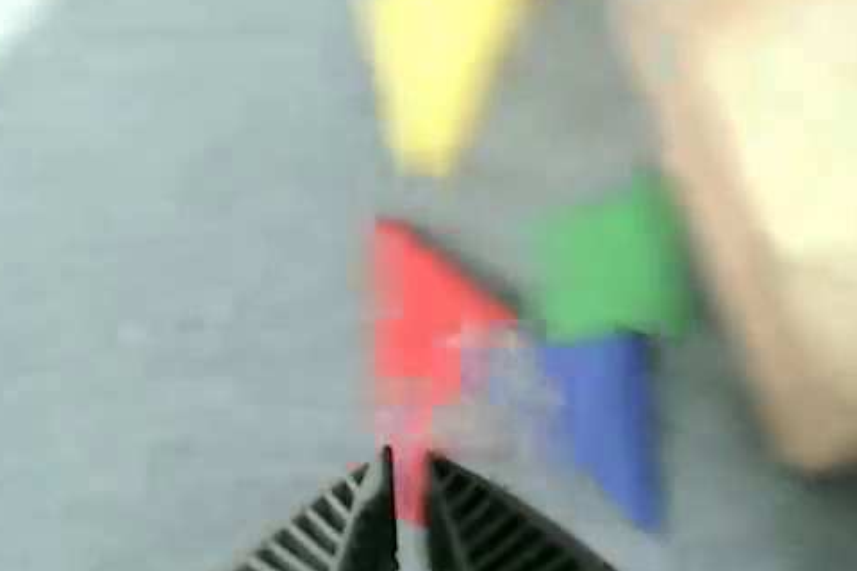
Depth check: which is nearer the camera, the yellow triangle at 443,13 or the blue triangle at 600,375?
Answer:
The blue triangle
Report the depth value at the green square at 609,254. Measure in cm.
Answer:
20.1 centimeters
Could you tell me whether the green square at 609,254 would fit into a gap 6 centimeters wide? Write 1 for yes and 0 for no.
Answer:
1
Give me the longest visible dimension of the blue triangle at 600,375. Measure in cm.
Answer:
3.9 centimeters
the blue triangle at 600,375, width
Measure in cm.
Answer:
2.2 centimeters
